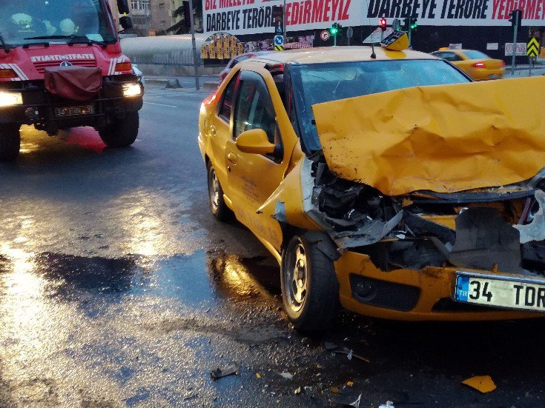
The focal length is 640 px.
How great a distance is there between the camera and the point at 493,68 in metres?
20.9

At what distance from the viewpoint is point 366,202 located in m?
3.67

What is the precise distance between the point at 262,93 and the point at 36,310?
220cm

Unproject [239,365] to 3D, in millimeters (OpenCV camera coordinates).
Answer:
(-177, 880, 3540)

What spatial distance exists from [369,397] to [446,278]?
0.69 meters

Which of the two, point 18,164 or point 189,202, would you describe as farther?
point 18,164

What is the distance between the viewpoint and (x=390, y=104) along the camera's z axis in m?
3.77

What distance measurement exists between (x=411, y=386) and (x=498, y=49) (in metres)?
41.8

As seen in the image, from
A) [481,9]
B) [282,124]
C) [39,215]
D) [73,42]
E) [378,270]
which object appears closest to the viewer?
[378,270]

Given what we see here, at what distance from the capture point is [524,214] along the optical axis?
348 cm

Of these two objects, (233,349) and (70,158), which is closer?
(233,349)

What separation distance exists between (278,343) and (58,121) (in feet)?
23.7

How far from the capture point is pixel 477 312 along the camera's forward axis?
3318 millimetres

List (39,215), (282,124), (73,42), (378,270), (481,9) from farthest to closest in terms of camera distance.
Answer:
(481,9) > (73,42) > (39,215) > (282,124) > (378,270)

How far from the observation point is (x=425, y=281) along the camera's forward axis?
10.6 ft

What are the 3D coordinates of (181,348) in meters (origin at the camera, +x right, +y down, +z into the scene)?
(-0.53, 0.84, 3.79)

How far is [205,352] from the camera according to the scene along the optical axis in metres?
3.73

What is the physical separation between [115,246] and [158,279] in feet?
3.49

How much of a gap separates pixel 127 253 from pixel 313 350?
2.53m

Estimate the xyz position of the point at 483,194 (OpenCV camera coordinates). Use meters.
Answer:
(1.14, -0.05, 3.46)

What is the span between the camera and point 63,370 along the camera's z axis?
3.59 m

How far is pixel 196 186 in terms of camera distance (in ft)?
26.7

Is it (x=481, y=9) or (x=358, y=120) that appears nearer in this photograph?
(x=358, y=120)
